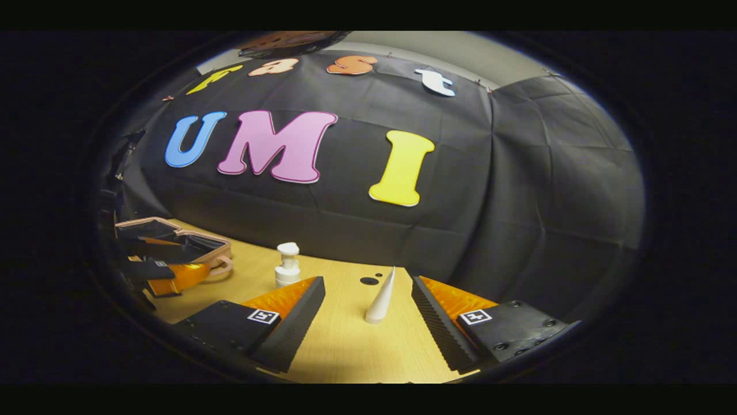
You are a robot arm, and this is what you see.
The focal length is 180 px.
Prompt: If I'm looking through this camera, how far away is the point at (324, 247)?
Response: Roughly 56.3 cm

Prompt: the depth at the point at (400, 106)?
Response: Roughly 44.7 cm

Prompt: Judge whether the point at (366, 99) lies more than 90 cm away from the camera. (yes/no)
Response: No

